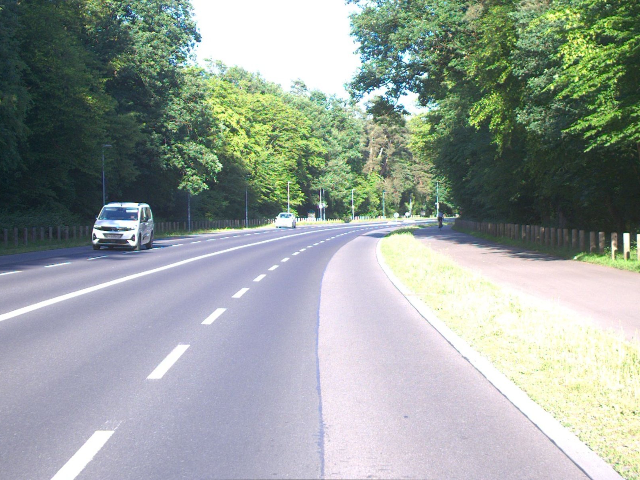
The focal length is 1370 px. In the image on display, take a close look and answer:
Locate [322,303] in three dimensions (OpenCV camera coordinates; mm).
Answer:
(41, 1023, 22088)

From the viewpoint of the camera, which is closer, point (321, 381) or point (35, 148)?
point (321, 381)

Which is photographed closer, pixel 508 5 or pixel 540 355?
pixel 540 355

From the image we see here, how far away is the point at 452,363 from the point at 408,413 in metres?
3.58

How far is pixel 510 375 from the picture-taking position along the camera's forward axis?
12951 millimetres

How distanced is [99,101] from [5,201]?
7591mm

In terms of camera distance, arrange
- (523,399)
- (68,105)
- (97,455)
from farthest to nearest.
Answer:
(68,105) > (523,399) > (97,455)

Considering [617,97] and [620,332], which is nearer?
[620,332]

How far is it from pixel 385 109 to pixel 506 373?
58.9 metres

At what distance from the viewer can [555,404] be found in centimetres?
1091

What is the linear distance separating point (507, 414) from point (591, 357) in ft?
12.0

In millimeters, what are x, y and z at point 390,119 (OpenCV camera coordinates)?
(3653, -6191, 71082)

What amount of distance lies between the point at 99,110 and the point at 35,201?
635cm

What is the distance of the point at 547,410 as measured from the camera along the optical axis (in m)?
10.6

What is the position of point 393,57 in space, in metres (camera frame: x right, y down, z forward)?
(3.39, -8.36, 63.23)

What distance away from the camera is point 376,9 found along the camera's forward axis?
198ft

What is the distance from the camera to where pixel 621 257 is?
3744 centimetres

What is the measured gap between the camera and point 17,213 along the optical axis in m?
66.0

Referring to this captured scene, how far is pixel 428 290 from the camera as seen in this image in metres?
26.1

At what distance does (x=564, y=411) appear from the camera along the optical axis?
1051 cm

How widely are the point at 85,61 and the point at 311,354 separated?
6083 cm

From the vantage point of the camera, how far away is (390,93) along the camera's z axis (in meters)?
71.6

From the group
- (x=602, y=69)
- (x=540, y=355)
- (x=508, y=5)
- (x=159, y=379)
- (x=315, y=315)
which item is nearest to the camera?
(x=159, y=379)
